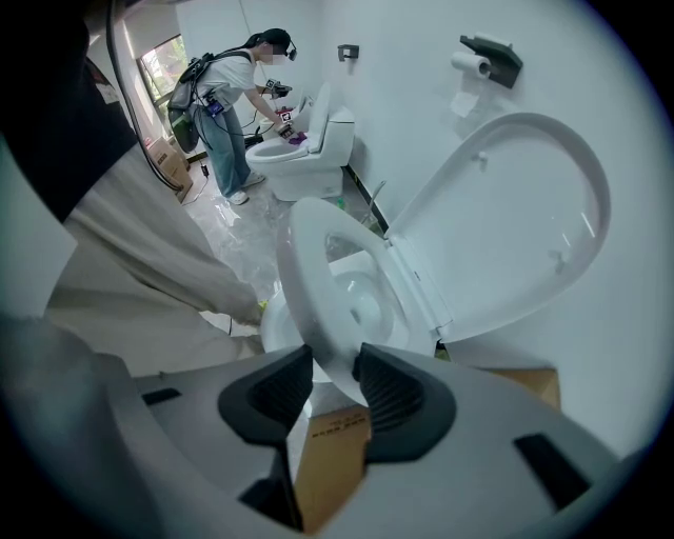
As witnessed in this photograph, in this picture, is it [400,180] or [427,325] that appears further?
[400,180]

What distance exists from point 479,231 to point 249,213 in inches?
56.80

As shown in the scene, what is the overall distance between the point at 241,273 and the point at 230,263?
0.438 feet

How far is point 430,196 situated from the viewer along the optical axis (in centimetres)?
36.7

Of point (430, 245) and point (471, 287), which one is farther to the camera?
point (430, 245)

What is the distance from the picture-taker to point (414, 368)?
0.212ft

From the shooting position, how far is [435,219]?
0.387 m

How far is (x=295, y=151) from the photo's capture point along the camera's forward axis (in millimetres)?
898

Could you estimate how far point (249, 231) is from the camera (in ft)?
3.656

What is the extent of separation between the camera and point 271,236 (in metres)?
1.093

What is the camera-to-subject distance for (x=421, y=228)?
438mm

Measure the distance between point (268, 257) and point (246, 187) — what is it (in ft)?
2.930

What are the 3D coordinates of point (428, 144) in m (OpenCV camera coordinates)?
(0.398, -0.530, 0.528)

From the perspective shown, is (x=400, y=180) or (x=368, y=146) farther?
(x=368, y=146)

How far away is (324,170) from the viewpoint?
1053mm

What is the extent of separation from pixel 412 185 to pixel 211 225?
1.524 metres

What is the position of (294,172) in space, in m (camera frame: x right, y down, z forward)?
(-0.291, -0.664, 0.994)
